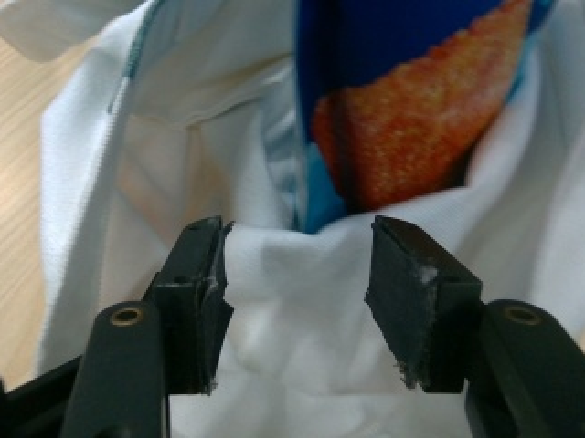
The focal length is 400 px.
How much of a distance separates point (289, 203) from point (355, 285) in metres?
0.052

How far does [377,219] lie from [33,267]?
175mm

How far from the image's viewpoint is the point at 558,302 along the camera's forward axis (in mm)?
168

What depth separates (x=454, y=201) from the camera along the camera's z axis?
168 mm

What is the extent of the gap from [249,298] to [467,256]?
3.81 inches

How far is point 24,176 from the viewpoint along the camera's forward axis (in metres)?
0.217

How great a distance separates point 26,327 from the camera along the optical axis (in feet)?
0.567

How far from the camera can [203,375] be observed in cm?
7.5

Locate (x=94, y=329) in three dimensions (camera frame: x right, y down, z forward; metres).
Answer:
(-0.033, 0.018, 0.063)

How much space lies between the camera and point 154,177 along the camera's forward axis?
0.663ft

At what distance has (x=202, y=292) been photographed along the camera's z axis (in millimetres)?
74

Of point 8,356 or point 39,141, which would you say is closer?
point 8,356

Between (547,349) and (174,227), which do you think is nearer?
(547,349)

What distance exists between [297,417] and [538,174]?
15.8 centimetres

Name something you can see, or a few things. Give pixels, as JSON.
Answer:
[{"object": "packet", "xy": [417, 119]}]

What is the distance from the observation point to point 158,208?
196 millimetres

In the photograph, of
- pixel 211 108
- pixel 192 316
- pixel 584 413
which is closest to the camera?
pixel 584 413

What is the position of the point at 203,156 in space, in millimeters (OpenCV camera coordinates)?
(-48, -34, 212)
